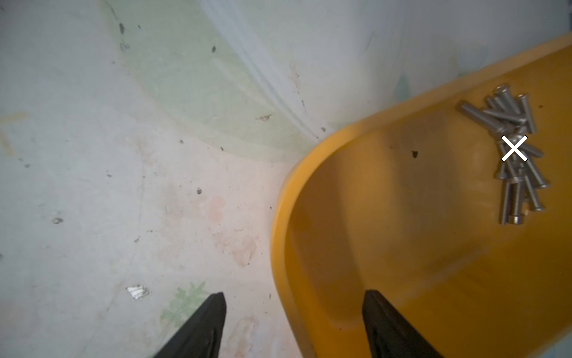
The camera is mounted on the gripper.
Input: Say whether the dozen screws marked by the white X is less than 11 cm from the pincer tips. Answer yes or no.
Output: No
